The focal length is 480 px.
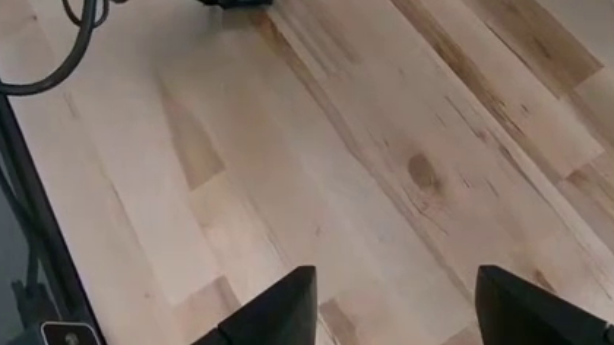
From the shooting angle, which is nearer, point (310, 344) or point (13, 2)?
point (310, 344)

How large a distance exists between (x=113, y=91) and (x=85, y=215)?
10.9 centimetres

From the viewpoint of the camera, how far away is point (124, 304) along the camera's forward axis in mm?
346

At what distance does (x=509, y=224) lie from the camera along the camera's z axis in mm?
298

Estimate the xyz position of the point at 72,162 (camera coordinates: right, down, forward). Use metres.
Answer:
(-0.188, -0.007, 0.404)

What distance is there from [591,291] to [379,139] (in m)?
0.172

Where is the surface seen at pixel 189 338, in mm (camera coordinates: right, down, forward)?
(-79, 113, 325)

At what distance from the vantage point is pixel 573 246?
11.14 inches

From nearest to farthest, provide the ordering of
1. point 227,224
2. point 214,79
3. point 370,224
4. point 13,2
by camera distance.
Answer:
1. point 370,224
2. point 227,224
3. point 214,79
4. point 13,2

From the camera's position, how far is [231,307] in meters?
0.325

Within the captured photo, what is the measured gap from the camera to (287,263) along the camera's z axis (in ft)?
1.071

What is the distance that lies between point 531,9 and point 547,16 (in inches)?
0.53

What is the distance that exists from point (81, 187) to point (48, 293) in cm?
8.8

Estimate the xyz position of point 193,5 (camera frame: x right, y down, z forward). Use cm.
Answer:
(-9.8, -14.6, 43.6)

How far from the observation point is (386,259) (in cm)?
31.0

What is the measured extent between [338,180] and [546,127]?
0.492 ft

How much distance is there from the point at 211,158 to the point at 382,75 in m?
0.145

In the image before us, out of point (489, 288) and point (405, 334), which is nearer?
point (489, 288)

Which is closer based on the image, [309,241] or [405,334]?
[405,334]

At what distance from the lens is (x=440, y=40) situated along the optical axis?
363 millimetres

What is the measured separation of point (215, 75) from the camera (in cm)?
40.1

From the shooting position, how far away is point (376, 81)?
14.29 inches

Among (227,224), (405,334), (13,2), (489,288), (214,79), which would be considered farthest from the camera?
(13,2)
